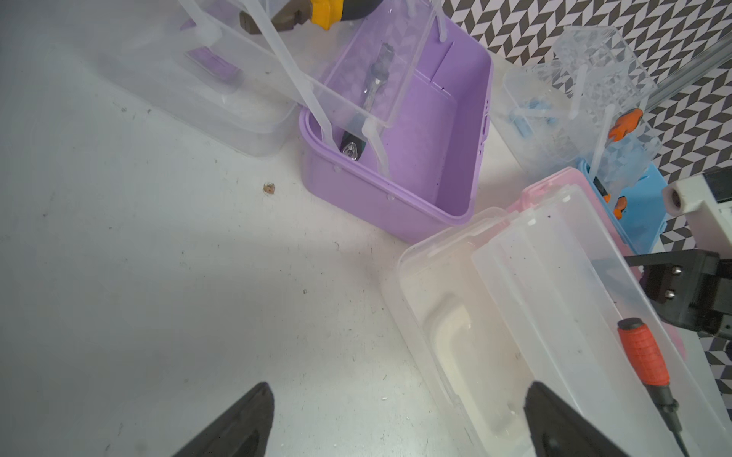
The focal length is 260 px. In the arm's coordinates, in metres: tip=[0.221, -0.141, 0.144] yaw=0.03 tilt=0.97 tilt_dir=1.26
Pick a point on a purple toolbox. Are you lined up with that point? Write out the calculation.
Purple toolbox: pixel (435, 137)
Where the gripper would land if it went straight down: (309, 371)
Offset right in the image ≈ 0.143 m
Offset up in the image ≈ 0.277 m
Image right, in the arm's axes = (cos(yaw), sin(yaw)) = (cos(0.03), sin(0.03)) = (1.000, 0.030)
Image up, in the arm's axes = (-sin(yaw), cos(yaw)) = (-0.030, 1.000)
Move = offset right * image right + offset up * image up = 0.143 * (1.000, 0.030) + 0.277 * (-0.030, 1.000) = (0.135, 0.281) m
Goal = tip + move = (0.221, -0.141) + (0.135, 0.281) = (0.356, 0.140) m
Length of the move = sqrt(0.135^2 + 0.281^2) = 0.312 m
Lined up (within 0.02 m)? 0.312 >= 0.02, so no
